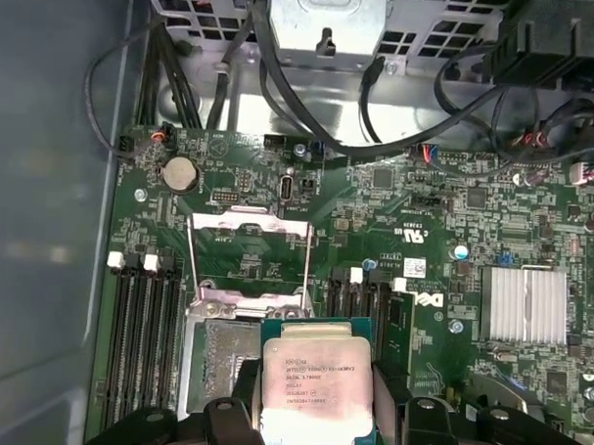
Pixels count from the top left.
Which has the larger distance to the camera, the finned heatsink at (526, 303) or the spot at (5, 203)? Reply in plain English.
Comparing the spot at (5, 203) and the finned heatsink at (526, 303), the more distant object is the finned heatsink at (526, 303).
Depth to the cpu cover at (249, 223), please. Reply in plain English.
The cpu cover at (249, 223) has a depth from the camera of 9.2 inches.
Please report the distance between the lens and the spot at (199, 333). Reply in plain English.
The spot at (199, 333) lies at roughly 8.8 inches from the camera.
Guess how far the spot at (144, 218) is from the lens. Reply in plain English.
The picture puts the spot at (144, 218) at a depth of 9.2 inches.
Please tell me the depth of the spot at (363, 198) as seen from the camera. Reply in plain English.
Measured from the camera, the spot at (363, 198) is 9.3 inches away.
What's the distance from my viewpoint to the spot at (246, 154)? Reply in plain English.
The z-distance from the camera to the spot at (246, 154) is 9.4 inches.
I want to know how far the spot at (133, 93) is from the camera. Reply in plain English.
Measured from the camera, the spot at (133, 93) is 9.9 inches away.
